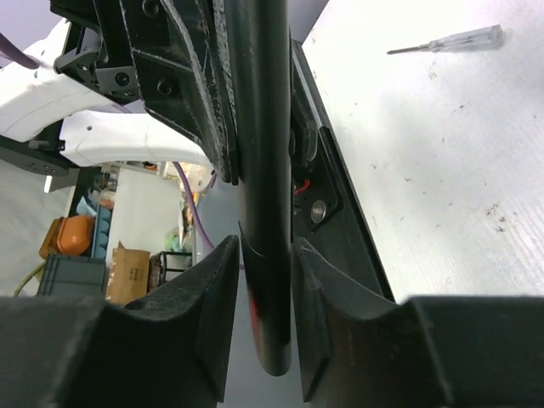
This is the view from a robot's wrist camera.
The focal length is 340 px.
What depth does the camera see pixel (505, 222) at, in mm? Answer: ~243mm
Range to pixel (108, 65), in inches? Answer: ~5.6in
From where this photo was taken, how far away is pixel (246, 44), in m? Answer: ~0.075m
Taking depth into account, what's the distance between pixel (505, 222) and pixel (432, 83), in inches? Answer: ~6.0in
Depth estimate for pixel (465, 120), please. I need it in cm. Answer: ~28.5cm
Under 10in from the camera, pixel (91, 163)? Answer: No
